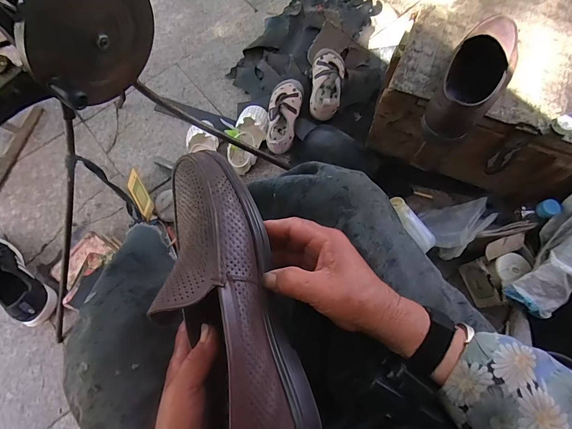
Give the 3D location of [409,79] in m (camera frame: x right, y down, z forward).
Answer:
(0.224, -0.244, 0.625)

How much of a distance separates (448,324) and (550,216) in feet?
1.710

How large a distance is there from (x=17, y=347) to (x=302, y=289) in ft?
2.590

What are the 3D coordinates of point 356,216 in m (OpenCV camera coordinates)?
(0.070, 0.002, 0.343)

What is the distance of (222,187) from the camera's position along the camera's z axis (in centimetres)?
30.6

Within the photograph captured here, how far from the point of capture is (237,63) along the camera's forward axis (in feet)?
3.053

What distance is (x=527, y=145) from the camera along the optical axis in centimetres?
59.8

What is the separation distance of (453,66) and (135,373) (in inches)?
24.55

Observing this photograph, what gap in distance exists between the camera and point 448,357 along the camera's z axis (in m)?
0.270

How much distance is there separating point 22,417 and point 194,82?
854 mm

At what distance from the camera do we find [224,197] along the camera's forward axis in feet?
0.989

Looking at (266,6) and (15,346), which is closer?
(15,346)

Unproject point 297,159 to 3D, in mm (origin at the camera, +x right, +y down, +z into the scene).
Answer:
(28, -135, 851)

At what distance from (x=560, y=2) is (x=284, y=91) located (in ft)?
1.860

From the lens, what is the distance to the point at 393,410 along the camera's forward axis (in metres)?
0.289

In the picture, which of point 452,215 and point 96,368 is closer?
point 96,368

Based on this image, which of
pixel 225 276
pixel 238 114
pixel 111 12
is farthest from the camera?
pixel 238 114

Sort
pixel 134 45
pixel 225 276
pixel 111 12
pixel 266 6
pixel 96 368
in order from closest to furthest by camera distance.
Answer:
pixel 225 276 < pixel 96 368 < pixel 111 12 < pixel 134 45 < pixel 266 6

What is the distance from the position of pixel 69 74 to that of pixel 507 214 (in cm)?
77.2

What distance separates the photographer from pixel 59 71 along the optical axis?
0.399 m

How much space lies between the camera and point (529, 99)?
1.982 ft

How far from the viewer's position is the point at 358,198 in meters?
0.352

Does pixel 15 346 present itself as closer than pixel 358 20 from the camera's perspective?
Yes
